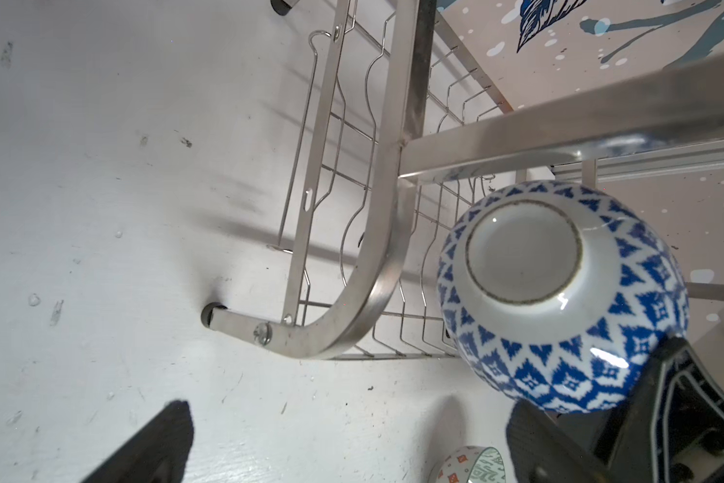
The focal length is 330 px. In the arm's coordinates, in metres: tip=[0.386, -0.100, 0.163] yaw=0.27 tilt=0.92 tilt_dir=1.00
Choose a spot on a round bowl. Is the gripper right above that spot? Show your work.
Round bowl: pixel (561, 284)
Where the gripper would land: (172, 334)
Gap right in the image ~ 0.090 m
Gap up in the image ~ 0.032 m
Image right, in the arm's axes = (cos(yaw), sin(yaw)) = (cos(0.27), sin(0.27)) = (0.964, 0.267)
Image up, in the arm's axes = (-sin(yaw), cos(yaw)) = (-0.267, 0.964)
Move = gap right * image right + gap up * image up = 0.090 * (0.964, 0.267) + 0.032 * (-0.267, 0.964) = (0.078, 0.055) m
Goal = tip + move = (0.386, -0.100) + (0.078, 0.055) = (0.464, -0.045) m
Length of the move = sqrt(0.078**2 + 0.055**2) = 0.095 m
Lined up (within 0.02 m)? 0.095 >= 0.02, so no
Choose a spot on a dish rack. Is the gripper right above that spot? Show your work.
Dish rack: pixel (415, 164)
Where the gripper would land: (172, 334)
Gap right in the image ~ 0.021 m
Gap up in the image ~ 0.071 m
Image right, in the arm's axes = (cos(yaw), sin(yaw)) = (cos(0.27), sin(0.27)) = (0.964, 0.267)
Image up, in the arm's axes = (-sin(yaw), cos(yaw)) = (-0.267, 0.964)
Move = gap right * image right + gap up * image up = 0.021 * (0.964, 0.267) + 0.071 * (-0.267, 0.964) = (0.001, 0.074) m
Goal = tip + move = (0.386, -0.100) + (0.001, 0.074) = (0.387, -0.026) m
Length of the move = sqrt(0.001**2 + 0.074**2) = 0.074 m
Lined up (within 0.02 m)? 0.074 >= 0.02, so no
